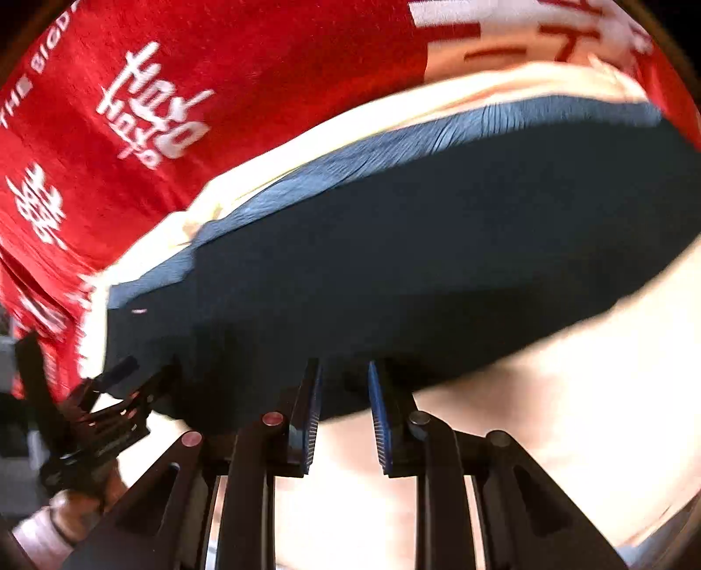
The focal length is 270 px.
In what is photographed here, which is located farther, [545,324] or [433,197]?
[433,197]

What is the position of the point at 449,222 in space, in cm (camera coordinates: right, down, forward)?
(6.8, -4.8, 16.0)

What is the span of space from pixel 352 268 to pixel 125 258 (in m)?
0.44

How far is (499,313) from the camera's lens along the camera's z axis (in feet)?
0.46

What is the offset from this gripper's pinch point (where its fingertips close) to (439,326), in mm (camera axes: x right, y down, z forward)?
(57, -19, 27)

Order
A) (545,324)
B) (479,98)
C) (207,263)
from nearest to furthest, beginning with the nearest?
1. (545,324)
2. (479,98)
3. (207,263)

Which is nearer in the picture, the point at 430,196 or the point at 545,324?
the point at 545,324

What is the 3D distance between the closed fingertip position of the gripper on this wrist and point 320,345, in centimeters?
6.2

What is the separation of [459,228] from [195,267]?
26.2 centimetres

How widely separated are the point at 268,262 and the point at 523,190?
20.2 centimetres

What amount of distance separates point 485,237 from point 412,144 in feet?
0.30

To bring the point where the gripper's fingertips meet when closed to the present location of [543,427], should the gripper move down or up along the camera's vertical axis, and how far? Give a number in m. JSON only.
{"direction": "down", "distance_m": 0.041}

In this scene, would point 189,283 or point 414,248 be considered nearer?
point 414,248

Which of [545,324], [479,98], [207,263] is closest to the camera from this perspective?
[545,324]

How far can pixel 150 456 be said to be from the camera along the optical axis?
286mm

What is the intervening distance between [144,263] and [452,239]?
16.93 inches

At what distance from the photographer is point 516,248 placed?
141 mm

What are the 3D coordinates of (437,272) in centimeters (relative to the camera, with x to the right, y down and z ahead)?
(5.8, -1.5, 16.1)

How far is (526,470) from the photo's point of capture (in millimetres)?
47

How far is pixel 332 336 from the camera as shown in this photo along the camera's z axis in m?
0.18

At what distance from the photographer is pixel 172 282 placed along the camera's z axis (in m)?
0.28

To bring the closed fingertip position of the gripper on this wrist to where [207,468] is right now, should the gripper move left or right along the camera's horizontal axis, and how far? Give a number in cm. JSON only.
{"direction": "left", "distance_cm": 3.9}

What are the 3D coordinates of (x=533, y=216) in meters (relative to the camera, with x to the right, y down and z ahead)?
(0.122, -0.052, 0.137)

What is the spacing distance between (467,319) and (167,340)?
0.31m

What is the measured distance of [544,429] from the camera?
0.11 m

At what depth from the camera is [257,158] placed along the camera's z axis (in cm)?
24.9

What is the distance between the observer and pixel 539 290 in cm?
13.2
